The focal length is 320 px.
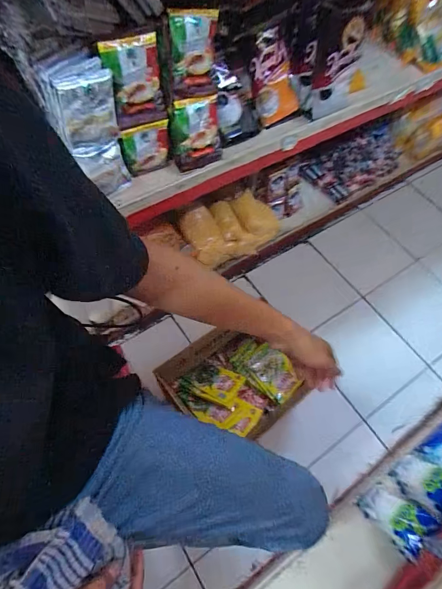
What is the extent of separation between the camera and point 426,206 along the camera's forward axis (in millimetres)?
1290

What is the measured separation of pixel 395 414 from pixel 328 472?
0.883 ft

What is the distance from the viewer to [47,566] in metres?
0.286

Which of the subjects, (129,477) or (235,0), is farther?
(235,0)

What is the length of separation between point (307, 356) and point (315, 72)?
25.22 inches

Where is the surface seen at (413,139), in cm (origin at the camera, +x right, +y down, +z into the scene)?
(77.5, -62.4, 134.4)

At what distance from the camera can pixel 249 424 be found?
2.534 ft

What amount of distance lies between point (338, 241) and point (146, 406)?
97.5 centimetres

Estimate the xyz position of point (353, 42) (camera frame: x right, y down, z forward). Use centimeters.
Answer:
(26.0, -49.6, 66.3)

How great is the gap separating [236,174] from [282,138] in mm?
134

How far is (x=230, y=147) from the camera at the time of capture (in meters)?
0.711

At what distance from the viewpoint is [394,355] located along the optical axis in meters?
1.016

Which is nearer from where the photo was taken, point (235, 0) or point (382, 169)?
point (235, 0)

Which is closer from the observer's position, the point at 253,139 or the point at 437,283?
the point at 253,139

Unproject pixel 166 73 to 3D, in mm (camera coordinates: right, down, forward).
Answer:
(-91, -359, 536)

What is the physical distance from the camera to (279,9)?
632 millimetres

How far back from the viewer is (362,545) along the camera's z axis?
731 millimetres

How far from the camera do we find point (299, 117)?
29.94 inches

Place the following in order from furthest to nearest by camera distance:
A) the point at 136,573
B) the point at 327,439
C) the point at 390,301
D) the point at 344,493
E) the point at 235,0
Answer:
the point at 390,301 → the point at 327,439 → the point at 344,493 → the point at 235,0 → the point at 136,573

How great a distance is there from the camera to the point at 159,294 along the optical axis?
0.375m

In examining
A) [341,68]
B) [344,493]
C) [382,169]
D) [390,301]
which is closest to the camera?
[341,68]

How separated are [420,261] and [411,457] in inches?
27.57

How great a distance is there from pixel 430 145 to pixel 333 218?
0.552 meters
